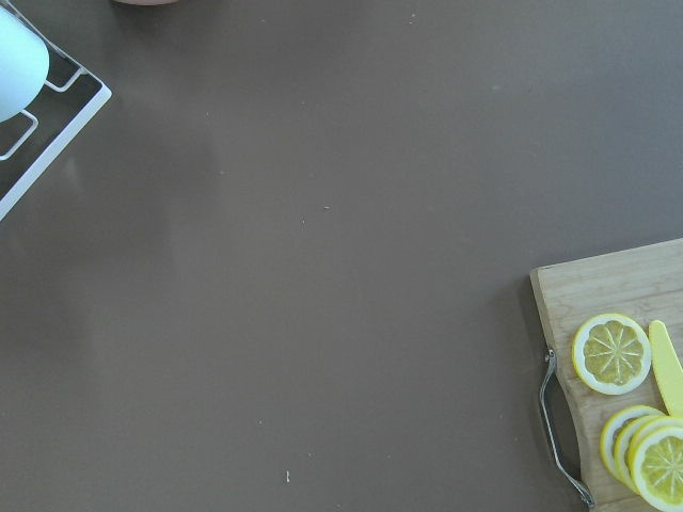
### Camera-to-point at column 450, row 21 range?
approximately 42.5 centimeters

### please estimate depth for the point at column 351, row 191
approximately 40.2 centimeters

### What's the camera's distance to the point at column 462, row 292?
approximately 39.0 centimeters

